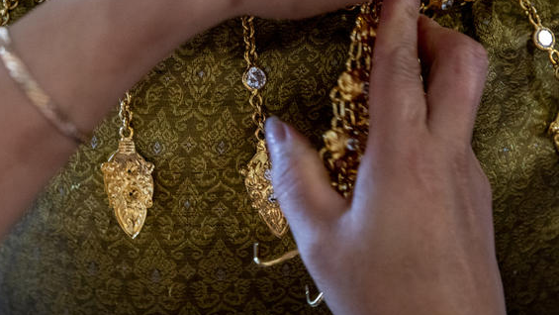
[INFO] approx. length of the gold pendant at (x=129, y=186): 1.7 inches
[INFO] the gold pendant at (x=129, y=186) depth from viewpoint: 23.3 inches
[INFO] the gold pendant at (x=129, y=186) real width: 0.8 inches
